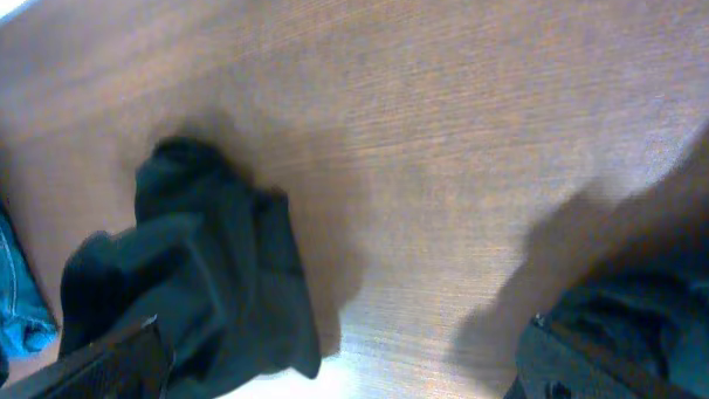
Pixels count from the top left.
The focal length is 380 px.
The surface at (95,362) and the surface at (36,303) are 738 mm apart.
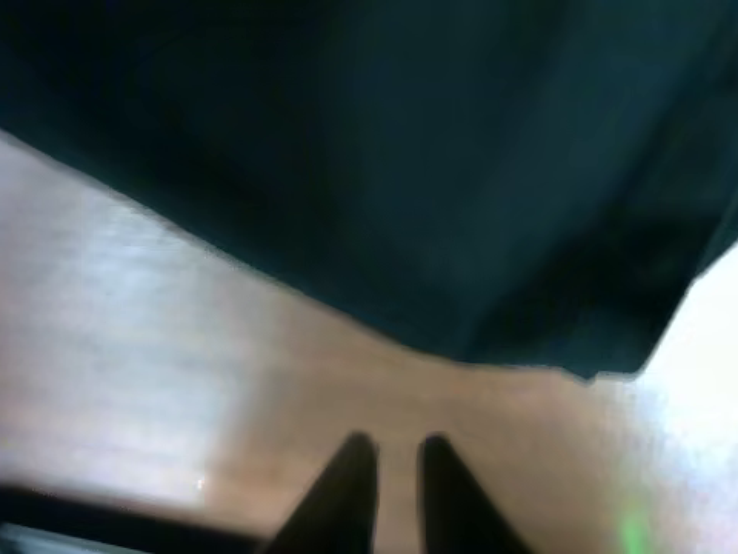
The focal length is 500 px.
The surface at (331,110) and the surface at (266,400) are 120 mm apart.
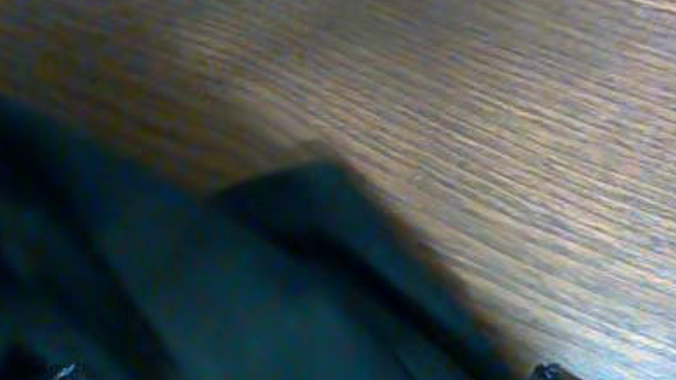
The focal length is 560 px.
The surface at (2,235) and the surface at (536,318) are 188 mm apart.
